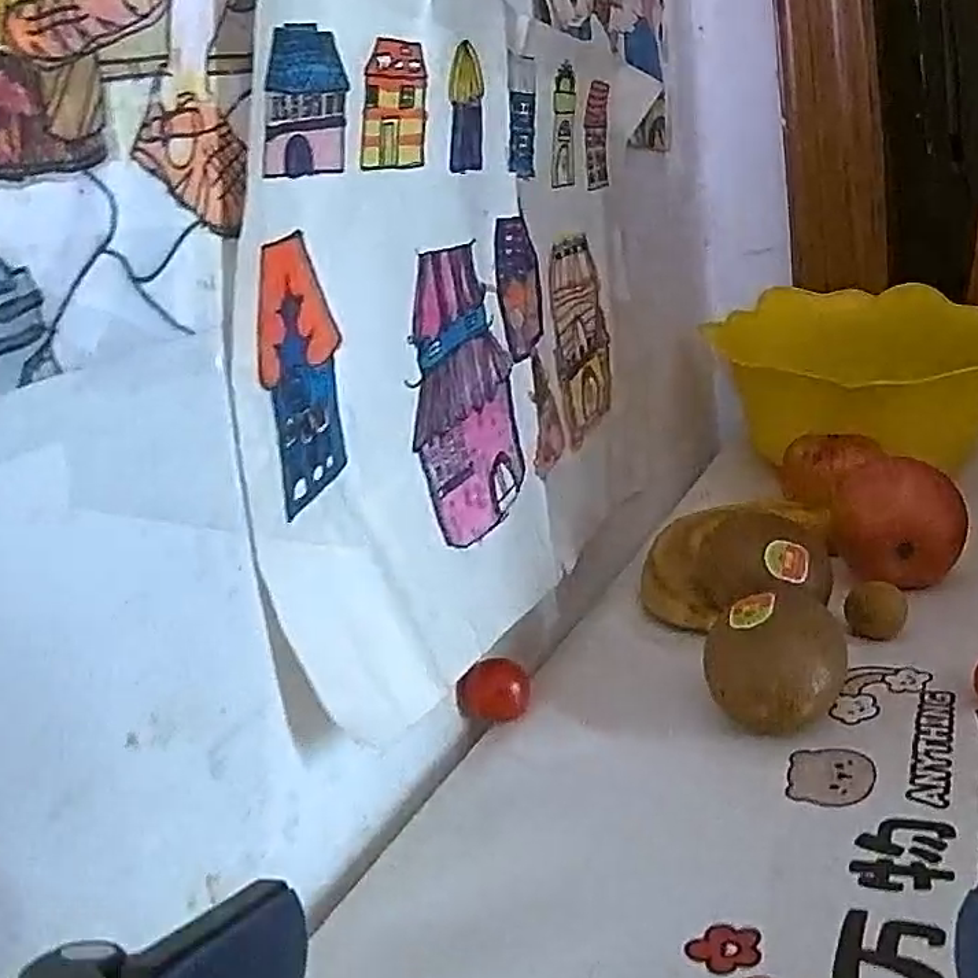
Before I pick it up, is the brown kiwi at (x=777, y=654) wider than 0.031 m?
a) Yes b) No
=> a
What's the as-the-crow-flies distance from the small red tomato at (x=495, y=686) to the brown kiwi at (x=777, y=654)?
a) 0.069 m b) 0.108 m c) 0.169 m d) 0.265 m
=> b
